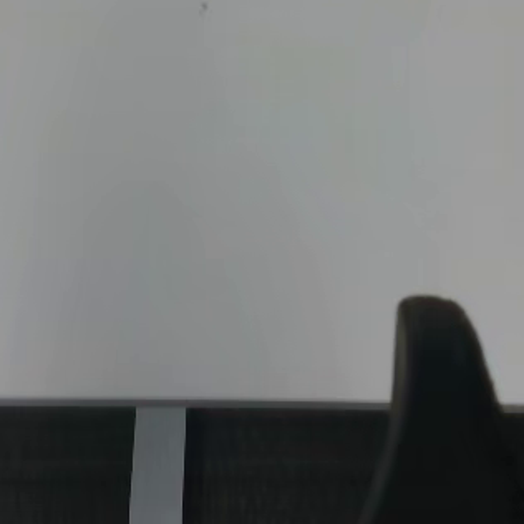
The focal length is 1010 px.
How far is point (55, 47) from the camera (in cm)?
55.7
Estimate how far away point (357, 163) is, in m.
0.517
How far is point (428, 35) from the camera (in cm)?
54.7
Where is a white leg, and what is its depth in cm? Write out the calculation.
Position in the image: (156, 465)
Opposite edges: (133, 464), (182, 467)
Apparent size = √((182 − 133)² + (467 − 464)²) = 49 px
True size ≈ 6.1 cm
Distance from the camera = focal length × true size ÷ apparent size = 1010 × 6.1 ÷ 49 = 125.7 cm
